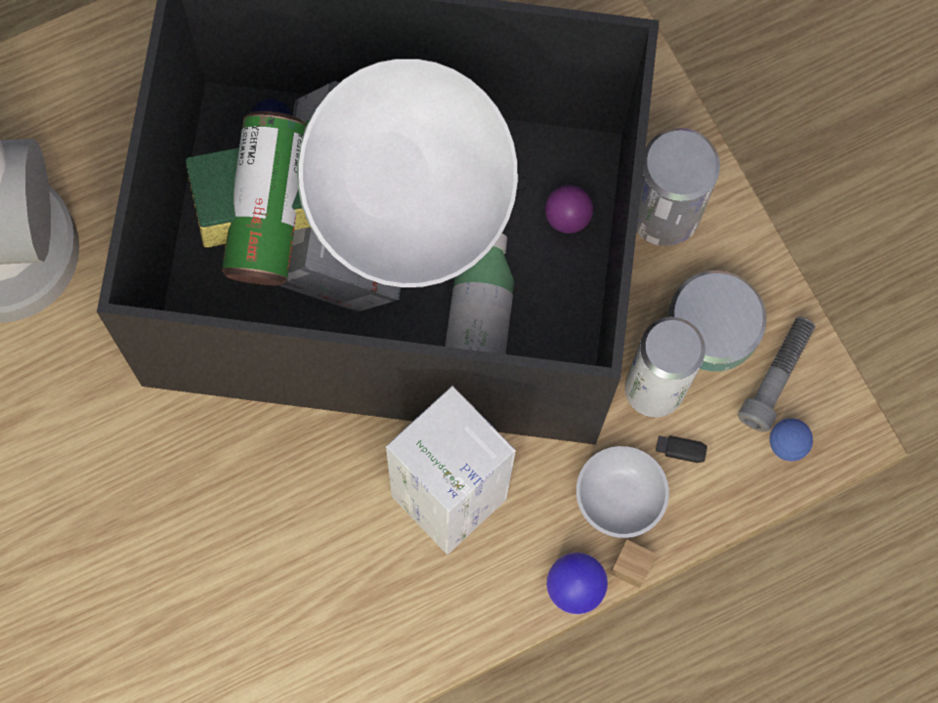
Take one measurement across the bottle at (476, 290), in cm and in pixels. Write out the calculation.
Actual size ~ 5.1 cm
Opposite edges: (453, 287), (512, 295)
Apparent size = sqrt((512 - 453)**2 + (295 - 287)**2) = 60 px
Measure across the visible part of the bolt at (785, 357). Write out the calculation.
Actual size ~ 10.8 cm
Opposite edges: (750, 427), (805, 318)
Apparent size = sqrt((805 - 750)**2 + (427 - 318)**2) = 122 px
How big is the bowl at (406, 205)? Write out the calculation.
Actual size ~ 17.8 cm
Opposite edges: (406, 60), (406, 286)
Apparent size = 286 - 60 = 226 px
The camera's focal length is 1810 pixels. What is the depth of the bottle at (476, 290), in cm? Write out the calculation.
Distance = focal length * actual size / apparent size = 1810 * 5.1 / 60 = 153.8 cm
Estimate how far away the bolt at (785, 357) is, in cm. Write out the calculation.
Distance = focal length * actual size / apparent size = 1810 * 10.8 / 122 = 160.2 cm
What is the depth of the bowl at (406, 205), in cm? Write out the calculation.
Distance = focal length * actual size / apparent size = 1810 * 17.8 / 226 = 142.6 cm
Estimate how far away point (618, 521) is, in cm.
155.3
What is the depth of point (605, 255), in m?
1.622
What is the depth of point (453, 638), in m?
1.528
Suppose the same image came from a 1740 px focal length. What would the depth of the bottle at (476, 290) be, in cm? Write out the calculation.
Distance = focal length * actual size / apparent size = 1740 * 5.1 / 60 = 147.9 cm
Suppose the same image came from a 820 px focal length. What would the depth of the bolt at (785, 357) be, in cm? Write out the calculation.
Distance = focal length * actual size / apparent size = 820 * 10.8 / 122 = 72.6 cm
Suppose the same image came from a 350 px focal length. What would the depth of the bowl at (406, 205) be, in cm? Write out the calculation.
Distance = focal length * actual size / apparent size = 350 * 17.8 / 226 = 27.6 cm
